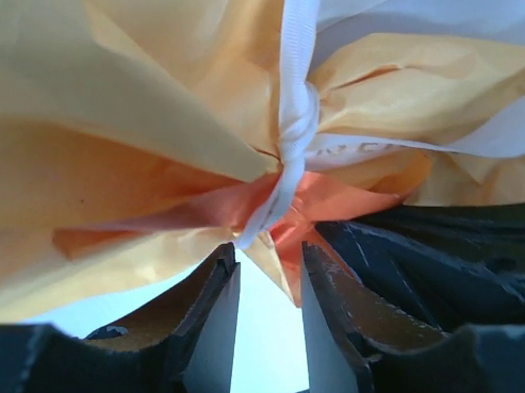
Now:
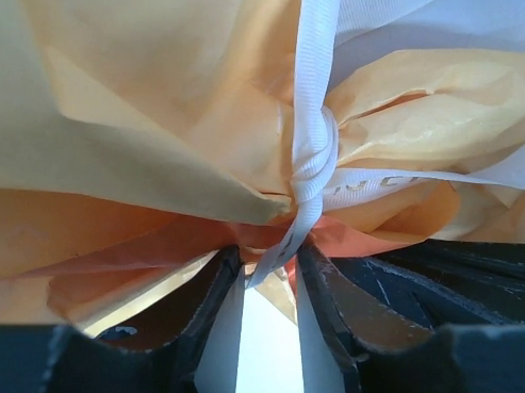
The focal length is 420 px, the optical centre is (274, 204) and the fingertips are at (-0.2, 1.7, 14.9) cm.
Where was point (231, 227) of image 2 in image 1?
[225, 184]
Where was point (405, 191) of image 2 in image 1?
[380, 158]
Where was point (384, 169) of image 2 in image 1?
[361, 136]
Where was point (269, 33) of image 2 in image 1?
[260, 11]
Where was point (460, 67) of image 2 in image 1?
[427, 47]
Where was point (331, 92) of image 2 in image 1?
[315, 69]
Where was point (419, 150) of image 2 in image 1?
[391, 118]
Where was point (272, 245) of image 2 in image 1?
[260, 204]
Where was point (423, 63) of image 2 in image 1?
[395, 43]
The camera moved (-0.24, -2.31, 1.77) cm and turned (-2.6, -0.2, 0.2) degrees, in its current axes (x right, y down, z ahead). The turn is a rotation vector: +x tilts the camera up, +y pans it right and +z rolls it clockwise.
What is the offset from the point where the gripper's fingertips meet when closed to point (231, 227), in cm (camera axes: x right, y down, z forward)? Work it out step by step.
In image 1: (225, 184)
Lens distortion: small
Corrected for the turn = (225, 184) rotated by (2.6, 0.2, -0.2) degrees = (226, 165)
Parallax in y = 165 − 227 = -62 px
Pixels from centre = 165 − 204 = -39 px
Depth = (focal length × move down − pixels from centre × move ahead) ÷ parallax = (420 × (-2.31) − (-39) × 1.77) ÷ (-62) = (-970.2 − (-69.03)) ÷ (-62) = -901.17 ÷ (-62) = 14.5 cm
Right of the camera = (x − centre x) × depth ÷ focal length = (231 − 274) × 14.5 ÷ 420 = -1.5 cm
Down from the camera = (y − centre y) × depth ÷ focal length = (227 − 204) × 14.5 ÷ 420 = 0.8 cm
From the fingertips = (right, down, depth) − fingertips = (-1.5, 0.8, 14.5) − (-0.2, 1.7, 14.9) = (-1.3, -0.9, -0.4) cm
Is that point where the fingertips would close? yes
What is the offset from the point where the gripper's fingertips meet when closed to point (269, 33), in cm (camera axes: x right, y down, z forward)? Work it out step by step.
In image 1: (260, 11)
Lens distortion: small
Corrected for the turn = (260, 11) rotated by (2.6, 0.2, -0.2) degrees = (260, -13)
Parallax in y = -13 − 33 = -46 px
Pixels from centre = -13 − 204 = -217 px
Depth = (focal length × move down − pixels from centre × move ahead) ÷ parallax = (420 × (-2.31) − (-217) × 1.77) ÷ (-46) = (-970.2 − (-384.09)) ÷ (-46) = -586.11 ÷ (-46) = 12.7 cm
Right of the camera = (x − centre x) × depth ÷ focal length = (269 − 274) × 12.7 ÷ 420 = -0.2 cm
Down from the camera = (y − centre y) × depth ÷ focal length = (33 − 204) × 12.7 ÷ 420 = -5.2 cm
From the fingertips = (right, down, depth) − fingertips = (-0.2, -5.2, 12.7) − (-0.2, 1.7, 14.9) = (0.0, -6.9, -2.2) cm
Is that point where the fingertips would close? no
